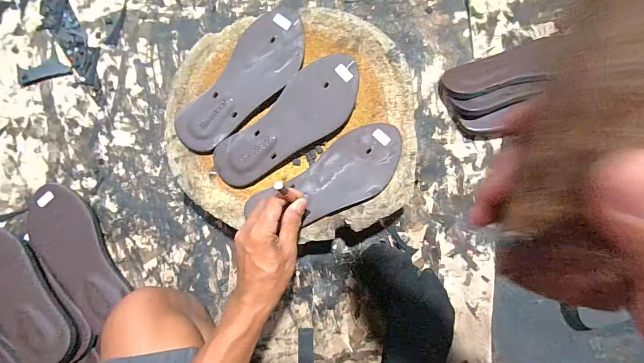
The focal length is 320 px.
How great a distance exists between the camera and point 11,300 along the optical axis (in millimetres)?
464

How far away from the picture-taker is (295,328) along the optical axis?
0.514 meters

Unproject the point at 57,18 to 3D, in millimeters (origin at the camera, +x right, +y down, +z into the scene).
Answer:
(-479, -295, 586)

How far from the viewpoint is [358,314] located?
0.517 m

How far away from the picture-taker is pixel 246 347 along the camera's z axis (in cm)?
33.4

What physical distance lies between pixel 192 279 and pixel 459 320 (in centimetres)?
42.7

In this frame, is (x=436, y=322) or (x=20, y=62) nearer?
(x=436, y=322)

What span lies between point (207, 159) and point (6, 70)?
43.3 centimetres

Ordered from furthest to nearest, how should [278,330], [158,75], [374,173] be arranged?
[158,75] > [278,330] > [374,173]

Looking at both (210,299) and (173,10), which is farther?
(173,10)

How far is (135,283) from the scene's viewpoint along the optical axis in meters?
0.523

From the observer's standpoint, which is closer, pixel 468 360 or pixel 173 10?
pixel 468 360

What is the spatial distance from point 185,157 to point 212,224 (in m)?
0.125

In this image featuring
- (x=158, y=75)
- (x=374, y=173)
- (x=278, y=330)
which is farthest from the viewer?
(x=158, y=75)

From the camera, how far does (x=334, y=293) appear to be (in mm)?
519

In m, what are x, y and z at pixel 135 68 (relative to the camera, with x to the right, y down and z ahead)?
(-0.326, -0.198, 0.568)

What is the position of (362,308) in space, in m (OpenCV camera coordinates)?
(0.065, 0.203, 0.520)

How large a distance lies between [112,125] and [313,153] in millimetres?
358

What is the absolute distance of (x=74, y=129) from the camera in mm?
557

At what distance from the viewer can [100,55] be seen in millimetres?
573

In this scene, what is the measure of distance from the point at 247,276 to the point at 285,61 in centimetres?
30.7

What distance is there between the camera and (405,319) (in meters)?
0.518

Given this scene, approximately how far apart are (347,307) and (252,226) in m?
0.242
